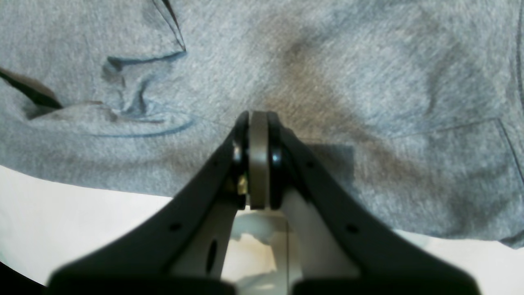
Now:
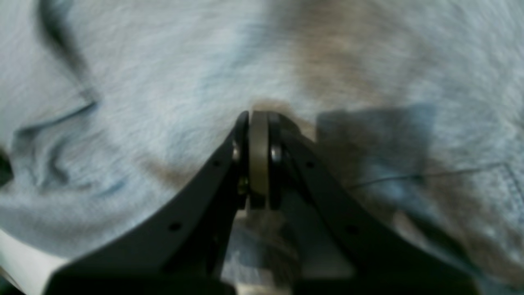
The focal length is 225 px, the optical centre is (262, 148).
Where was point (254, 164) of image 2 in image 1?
moved
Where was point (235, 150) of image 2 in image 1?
on the gripper
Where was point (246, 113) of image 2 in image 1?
on the gripper
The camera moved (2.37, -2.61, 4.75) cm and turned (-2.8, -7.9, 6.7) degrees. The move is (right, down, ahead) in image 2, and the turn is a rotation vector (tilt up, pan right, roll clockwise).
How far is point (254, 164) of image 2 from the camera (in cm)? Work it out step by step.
In image 1: it moved, so can't triangulate
Estimated depth ≈ 8.6 cm
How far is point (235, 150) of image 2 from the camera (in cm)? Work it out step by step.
In image 1: it moves with the camera, so can't triangulate
Estimated depth ≈ 8.8 cm
